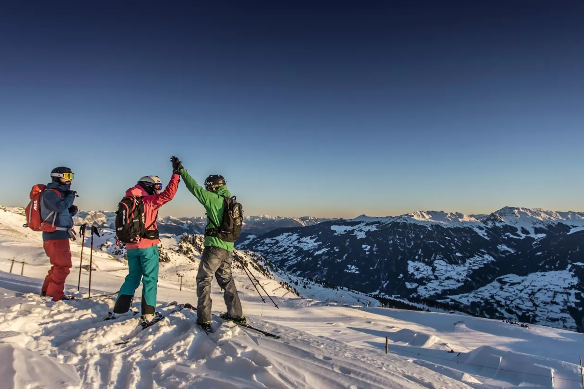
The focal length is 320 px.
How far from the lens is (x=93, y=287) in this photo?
2061cm

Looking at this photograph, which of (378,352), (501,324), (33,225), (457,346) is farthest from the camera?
(501,324)

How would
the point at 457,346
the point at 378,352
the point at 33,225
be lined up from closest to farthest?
1. the point at 33,225
2. the point at 378,352
3. the point at 457,346

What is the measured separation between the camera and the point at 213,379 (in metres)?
4.26

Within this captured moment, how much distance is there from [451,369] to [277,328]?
5.81m

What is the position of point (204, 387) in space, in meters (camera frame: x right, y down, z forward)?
(-1.13, 2.50, 4.11)

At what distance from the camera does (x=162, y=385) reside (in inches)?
166

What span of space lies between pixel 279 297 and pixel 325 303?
7.75 metres

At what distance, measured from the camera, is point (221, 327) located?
6.54m

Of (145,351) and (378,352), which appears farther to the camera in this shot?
(378,352)

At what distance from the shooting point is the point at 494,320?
179 ft

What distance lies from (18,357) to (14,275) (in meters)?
12.0

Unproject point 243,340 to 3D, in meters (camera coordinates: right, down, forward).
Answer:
(-0.91, 2.81, 6.08)

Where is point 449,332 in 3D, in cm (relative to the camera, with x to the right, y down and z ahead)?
(2396, 2102, 4688)

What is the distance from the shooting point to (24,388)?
3305 mm

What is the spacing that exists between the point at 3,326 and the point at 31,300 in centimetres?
198

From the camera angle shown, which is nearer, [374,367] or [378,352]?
[374,367]

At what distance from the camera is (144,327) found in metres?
6.36

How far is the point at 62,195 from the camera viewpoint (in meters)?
7.45

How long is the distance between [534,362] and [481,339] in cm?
1688

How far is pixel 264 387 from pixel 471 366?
33.2 m

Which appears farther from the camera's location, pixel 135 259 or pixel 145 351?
pixel 135 259

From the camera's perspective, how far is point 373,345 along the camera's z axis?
2714 centimetres
